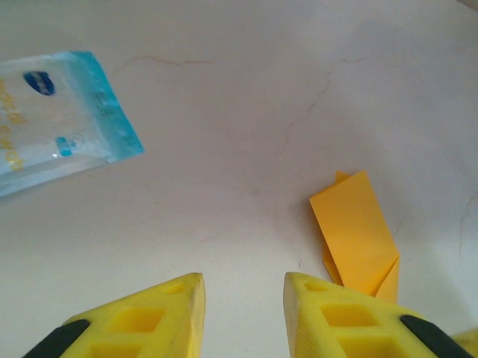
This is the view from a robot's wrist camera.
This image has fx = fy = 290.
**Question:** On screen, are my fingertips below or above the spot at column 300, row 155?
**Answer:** Below

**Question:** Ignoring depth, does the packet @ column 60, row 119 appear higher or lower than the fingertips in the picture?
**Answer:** Higher

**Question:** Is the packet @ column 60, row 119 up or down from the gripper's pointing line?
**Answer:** Up

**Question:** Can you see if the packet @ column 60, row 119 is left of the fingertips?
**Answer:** Yes

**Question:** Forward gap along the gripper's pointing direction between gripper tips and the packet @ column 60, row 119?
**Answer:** 13.1cm

